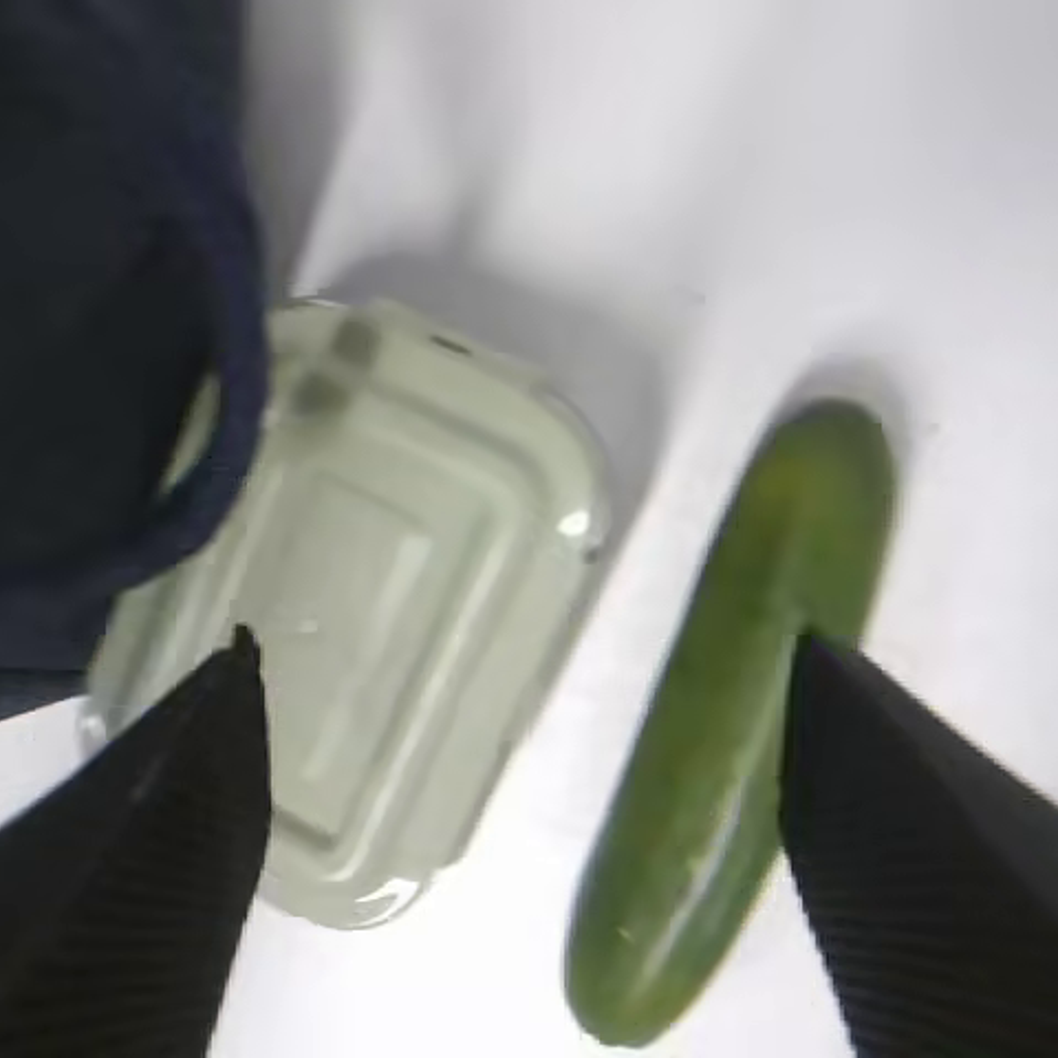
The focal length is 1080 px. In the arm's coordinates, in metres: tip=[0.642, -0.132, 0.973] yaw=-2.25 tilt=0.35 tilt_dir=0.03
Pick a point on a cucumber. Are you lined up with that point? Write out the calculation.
Cucumber: pixel (688, 843)
Spot straight below the gripper: (663, 478)
Gap right in the image: about 0.011 m
Gap up in the image: about -0.082 m
Image right, in the arm's axes = (cos(yaw), sin(yaw)) = (cos(-2.25), sin(-2.25)) = (-0.628, -0.778)
Image up, in the arm's axes = (-sin(yaw), cos(yaw)) = (0.778, -0.628)
Move = gap right * image right + gap up * image up = 0.011 * (-0.628, -0.778) + (-0.082) * (0.778, -0.628) = (-0.071, 0.043) m
Goal = tip + move = (0.642, -0.132) + (-0.071, 0.043) = (0.571, -0.089) m
Distance to move = sqrt((-0.071)^2 + 0.043^2) = 0.083 m
Lined up (within 0.02 m)? 0.083 >= 0.02, so no
